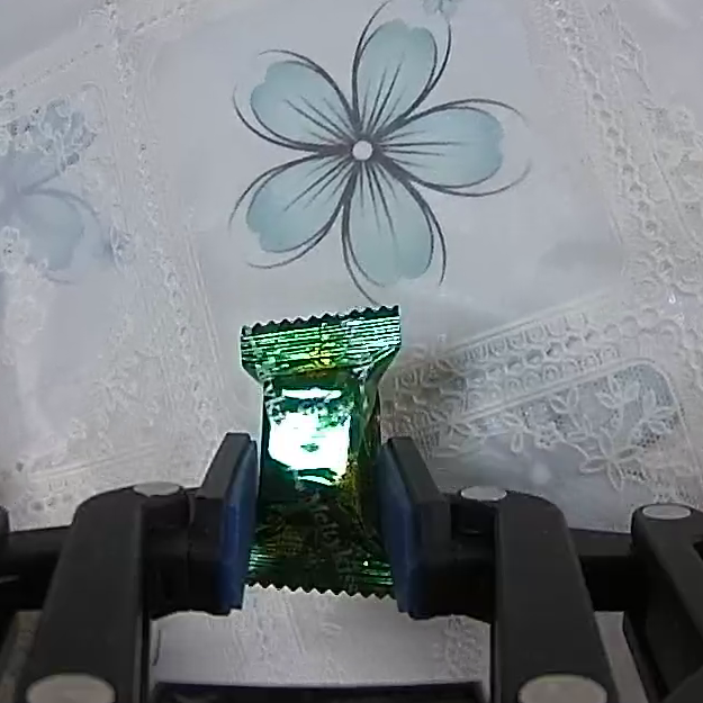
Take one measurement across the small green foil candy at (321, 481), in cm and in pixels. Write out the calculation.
Physical span: about 5.0 cm
Edge pixels: (321, 317), (321, 589)
Apparent span = 589 - 317 = 272 px
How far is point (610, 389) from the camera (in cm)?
19.4
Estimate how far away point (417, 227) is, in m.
0.22
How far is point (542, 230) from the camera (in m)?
0.21
